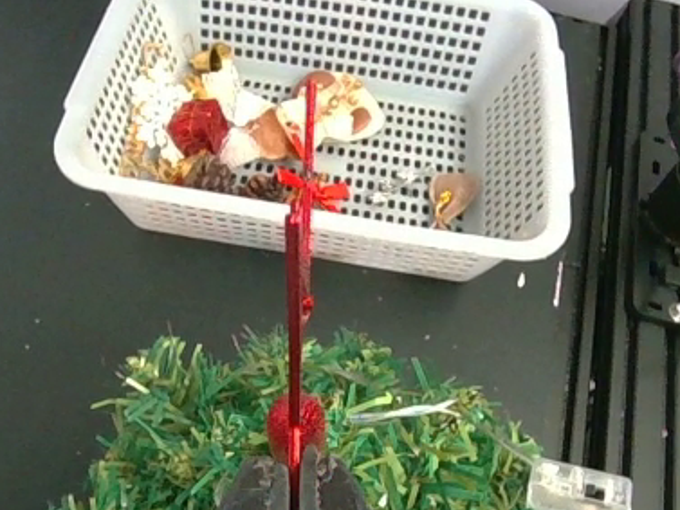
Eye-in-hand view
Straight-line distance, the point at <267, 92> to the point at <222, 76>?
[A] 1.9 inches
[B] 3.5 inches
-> A
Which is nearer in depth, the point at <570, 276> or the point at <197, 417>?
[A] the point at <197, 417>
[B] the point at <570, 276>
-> A
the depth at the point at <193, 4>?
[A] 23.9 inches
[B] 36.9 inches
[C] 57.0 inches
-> A
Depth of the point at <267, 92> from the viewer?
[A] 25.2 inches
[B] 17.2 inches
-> A
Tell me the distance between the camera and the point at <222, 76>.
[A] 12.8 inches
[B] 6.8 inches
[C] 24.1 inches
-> C
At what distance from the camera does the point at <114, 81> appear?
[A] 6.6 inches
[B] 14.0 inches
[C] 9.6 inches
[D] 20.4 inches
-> D
